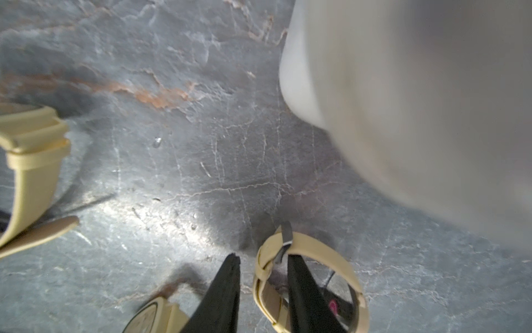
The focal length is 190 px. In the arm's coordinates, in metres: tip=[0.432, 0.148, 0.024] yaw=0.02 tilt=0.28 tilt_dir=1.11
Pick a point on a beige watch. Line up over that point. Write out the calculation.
Beige watch: at (43, 146)
Where the gripper would land: (263, 267)
Gap right in the picture: about -0.082 m
Gap up in the picture: about 0.061 m
Picture right, in the arm's axes = (cos(yaw), sin(yaw)) = (cos(0.02), sin(0.02)) = (1.000, 0.020)
Picture up, in the arm's axes = (-sin(yaw), cos(yaw)) = (-0.020, 1.000)
Move = gap right * picture right + gap up * picture up = -0.082 * (1.000, 0.020) + 0.061 * (-0.020, 1.000) = (-0.083, 0.059) m
New position = tip + move = (0.432, 0.148) + (-0.083, 0.059) = (0.349, 0.207) m
Length of the move = sqrt((-0.083)^2 + 0.059^2) = 0.102 m
Lined up already (within 0.02 m)? 0.102 >= 0.02, so no
